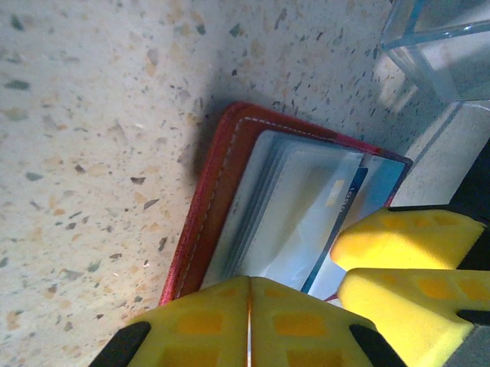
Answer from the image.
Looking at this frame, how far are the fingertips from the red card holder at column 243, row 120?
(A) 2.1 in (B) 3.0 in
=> A
